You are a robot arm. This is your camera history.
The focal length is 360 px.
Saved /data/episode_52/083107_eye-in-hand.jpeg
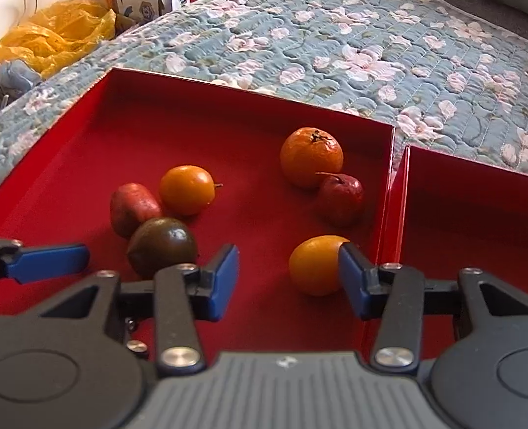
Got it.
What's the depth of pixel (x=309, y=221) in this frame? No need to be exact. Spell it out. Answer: Twenty-three centimetres.
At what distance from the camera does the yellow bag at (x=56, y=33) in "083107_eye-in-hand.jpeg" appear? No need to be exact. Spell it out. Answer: Ninety centimetres.
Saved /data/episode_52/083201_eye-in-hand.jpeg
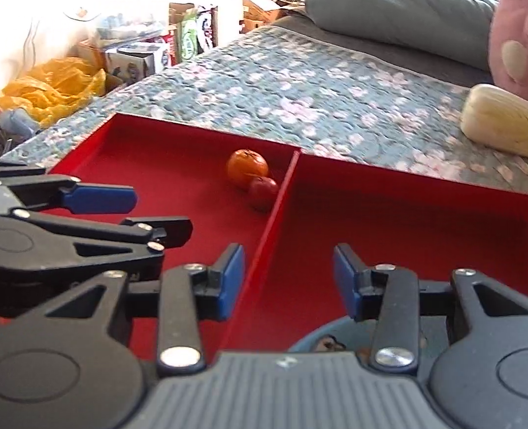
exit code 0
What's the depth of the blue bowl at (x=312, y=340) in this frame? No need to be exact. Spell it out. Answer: Twenty-two centimetres.
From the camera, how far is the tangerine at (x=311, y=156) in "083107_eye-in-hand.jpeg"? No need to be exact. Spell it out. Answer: Twenty-three centimetres.
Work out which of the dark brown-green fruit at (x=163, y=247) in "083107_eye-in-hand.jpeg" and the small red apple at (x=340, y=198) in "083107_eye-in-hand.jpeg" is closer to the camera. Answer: The dark brown-green fruit.
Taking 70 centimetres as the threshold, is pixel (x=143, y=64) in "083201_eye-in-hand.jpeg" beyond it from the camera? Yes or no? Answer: Yes.
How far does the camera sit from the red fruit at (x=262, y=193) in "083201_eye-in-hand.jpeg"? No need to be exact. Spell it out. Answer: Thirty-four centimetres.
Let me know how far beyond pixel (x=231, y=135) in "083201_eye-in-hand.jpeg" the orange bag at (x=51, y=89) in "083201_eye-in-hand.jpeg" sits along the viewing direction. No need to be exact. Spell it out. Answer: Sixty-four centimetres.
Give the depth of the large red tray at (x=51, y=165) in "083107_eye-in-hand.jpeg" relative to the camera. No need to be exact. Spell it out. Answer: Twenty-five centimetres.
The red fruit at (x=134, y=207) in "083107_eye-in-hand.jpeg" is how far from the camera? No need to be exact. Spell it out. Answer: Twenty centimetres.
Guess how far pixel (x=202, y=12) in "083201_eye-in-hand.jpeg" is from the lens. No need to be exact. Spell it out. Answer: One hundred forty-three centimetres.
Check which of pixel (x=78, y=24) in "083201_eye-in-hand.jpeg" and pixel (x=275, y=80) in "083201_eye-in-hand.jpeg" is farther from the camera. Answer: Pixel (x=78, y=24) in "083201_eye-in-hand.jpeg".
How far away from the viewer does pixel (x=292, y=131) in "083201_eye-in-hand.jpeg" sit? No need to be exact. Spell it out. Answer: Forty-five centimetres.
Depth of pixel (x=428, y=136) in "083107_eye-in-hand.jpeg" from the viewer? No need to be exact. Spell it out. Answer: Twenty-eight centimetres.
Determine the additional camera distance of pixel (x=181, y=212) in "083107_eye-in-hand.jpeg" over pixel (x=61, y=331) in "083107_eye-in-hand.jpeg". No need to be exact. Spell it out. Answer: Sixteen centimetres.
